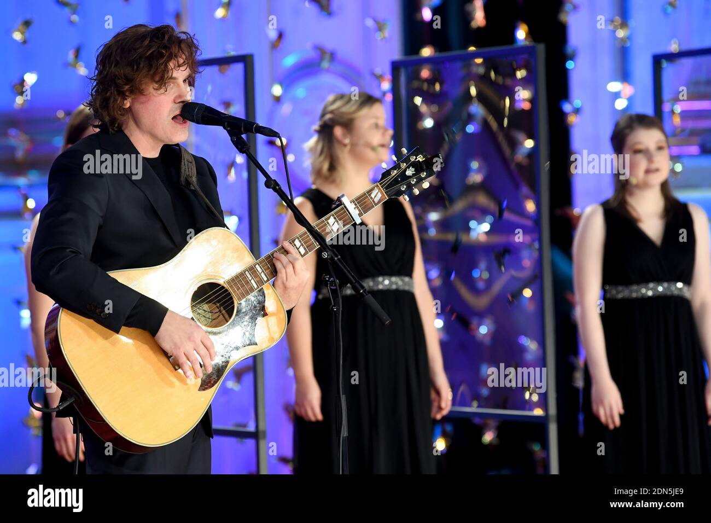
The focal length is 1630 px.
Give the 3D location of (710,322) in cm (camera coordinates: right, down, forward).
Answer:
(153, 26, 703)

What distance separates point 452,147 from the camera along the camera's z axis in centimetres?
807

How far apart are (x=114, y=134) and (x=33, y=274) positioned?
0.65m

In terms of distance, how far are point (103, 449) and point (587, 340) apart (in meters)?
3.15

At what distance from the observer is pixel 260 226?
859 centimetres

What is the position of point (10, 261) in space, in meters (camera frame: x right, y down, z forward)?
(-1.85, 0.00, 8.73)

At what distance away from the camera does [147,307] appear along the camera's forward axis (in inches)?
176

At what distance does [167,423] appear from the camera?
453 centimetres

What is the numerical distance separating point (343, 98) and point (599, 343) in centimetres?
160

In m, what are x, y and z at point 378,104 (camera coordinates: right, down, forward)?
(0.11, -0.71, 7.38)

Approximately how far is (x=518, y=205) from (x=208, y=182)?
9.57ft

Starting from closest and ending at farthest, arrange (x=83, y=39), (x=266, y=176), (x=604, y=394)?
(x=266, y=176), (x=604, y=394), (x=83, y=39)

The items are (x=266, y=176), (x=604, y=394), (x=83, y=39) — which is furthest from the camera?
(x=83, y=39)

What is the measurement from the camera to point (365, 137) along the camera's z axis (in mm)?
7277

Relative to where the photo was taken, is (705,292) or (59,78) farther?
(59,78)

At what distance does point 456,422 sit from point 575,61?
2.01 m

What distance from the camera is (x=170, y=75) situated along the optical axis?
16.1 ft

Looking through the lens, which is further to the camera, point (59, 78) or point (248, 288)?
point (59, 78)

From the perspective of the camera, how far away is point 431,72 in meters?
7.90

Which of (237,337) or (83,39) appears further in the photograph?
(83,39)

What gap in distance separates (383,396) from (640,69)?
7.91 ft

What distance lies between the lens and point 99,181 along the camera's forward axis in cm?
457

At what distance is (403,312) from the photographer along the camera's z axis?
702 cm
